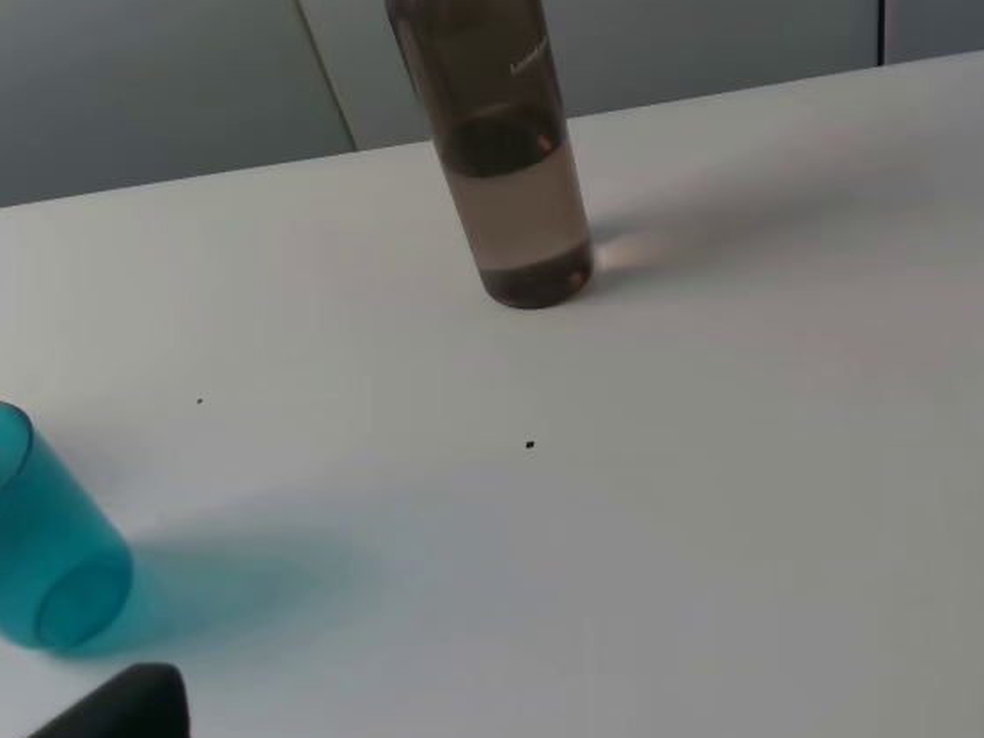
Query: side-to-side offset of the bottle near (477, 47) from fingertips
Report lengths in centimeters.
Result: Left by 3.0cm.
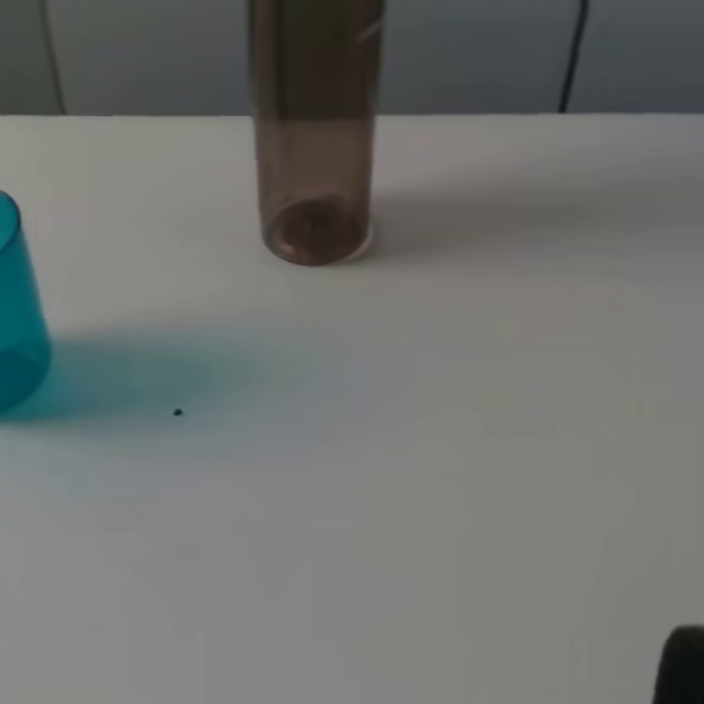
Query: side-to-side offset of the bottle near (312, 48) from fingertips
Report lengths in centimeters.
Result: Right by 5.3cm.
